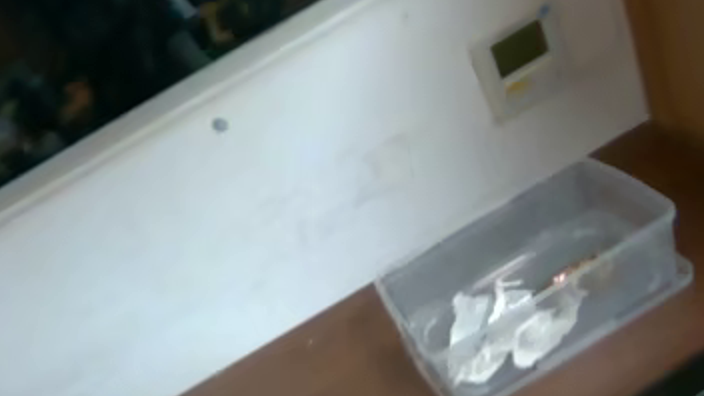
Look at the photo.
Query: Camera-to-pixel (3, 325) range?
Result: 84.6 centimeters
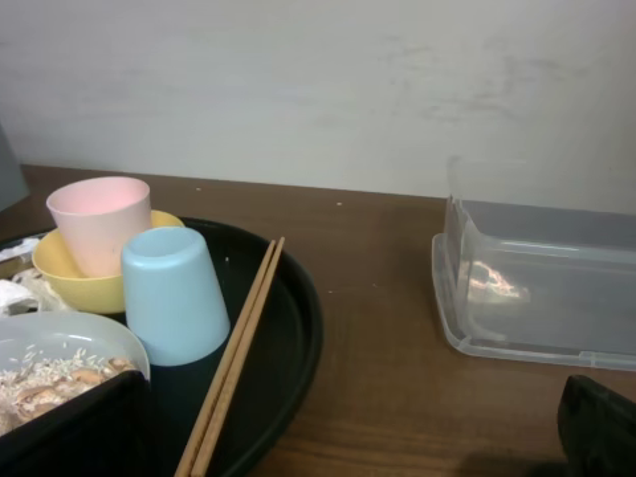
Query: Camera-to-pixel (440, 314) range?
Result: 37.6 centimeters
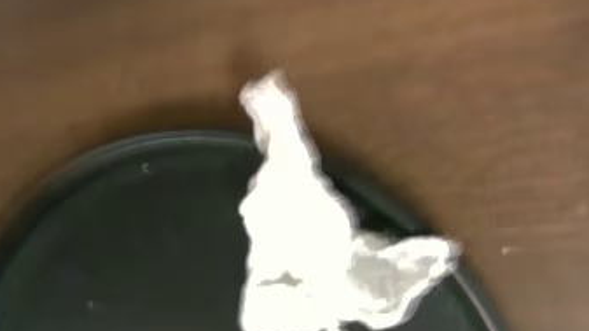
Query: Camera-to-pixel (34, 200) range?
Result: 33.3 centimeters
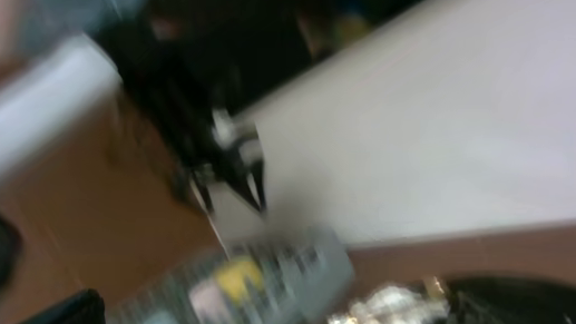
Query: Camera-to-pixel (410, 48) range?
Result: 60.1 centimeters
